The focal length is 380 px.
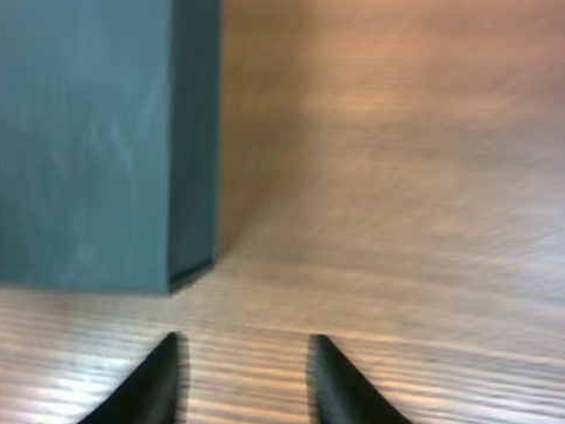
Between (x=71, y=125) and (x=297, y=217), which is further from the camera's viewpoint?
(x=297, y=217)

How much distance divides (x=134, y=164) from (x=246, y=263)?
9.9 centimetres

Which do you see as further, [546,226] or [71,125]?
[546,226]

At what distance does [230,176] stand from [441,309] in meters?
0.136

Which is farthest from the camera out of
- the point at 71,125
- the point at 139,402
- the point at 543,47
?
the point at 543,47

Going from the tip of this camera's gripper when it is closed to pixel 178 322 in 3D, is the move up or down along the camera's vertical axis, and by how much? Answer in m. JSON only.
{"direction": "down", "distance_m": 0.030}

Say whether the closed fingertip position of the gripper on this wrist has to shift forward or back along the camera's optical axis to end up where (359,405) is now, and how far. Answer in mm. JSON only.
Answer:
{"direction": "back", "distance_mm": 33}

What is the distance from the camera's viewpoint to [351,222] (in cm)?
21.4

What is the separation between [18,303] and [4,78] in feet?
0.498

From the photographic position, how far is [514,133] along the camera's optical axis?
20.8cm

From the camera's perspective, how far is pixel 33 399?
0.227m

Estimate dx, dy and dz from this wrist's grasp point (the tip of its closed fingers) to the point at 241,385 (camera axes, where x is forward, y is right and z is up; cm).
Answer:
(12.4, -1.5, -6.6)

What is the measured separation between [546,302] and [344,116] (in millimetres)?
142

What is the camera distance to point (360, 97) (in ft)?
0.697

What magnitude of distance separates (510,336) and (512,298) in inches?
0.78

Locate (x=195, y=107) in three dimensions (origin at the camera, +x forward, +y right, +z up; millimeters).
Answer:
(167, -39, 46)

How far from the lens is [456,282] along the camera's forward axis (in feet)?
0.692

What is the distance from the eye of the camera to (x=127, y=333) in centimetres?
22.2

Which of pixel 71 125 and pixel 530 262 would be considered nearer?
pixel 71 125

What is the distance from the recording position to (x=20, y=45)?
0.139 metres

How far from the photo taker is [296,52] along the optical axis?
8.43 inches

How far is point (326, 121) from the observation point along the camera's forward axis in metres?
0.214

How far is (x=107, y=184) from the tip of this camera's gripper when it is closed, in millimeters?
85

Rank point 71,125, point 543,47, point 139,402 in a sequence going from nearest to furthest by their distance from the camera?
point 139,402 < point 71,125 < point 543,47

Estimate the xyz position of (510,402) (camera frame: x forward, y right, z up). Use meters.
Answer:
(0.210, 0.119, -0.100)

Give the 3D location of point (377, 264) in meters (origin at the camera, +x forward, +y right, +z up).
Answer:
(0.213, 0.051, -0.029)

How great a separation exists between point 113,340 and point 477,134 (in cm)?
23.7
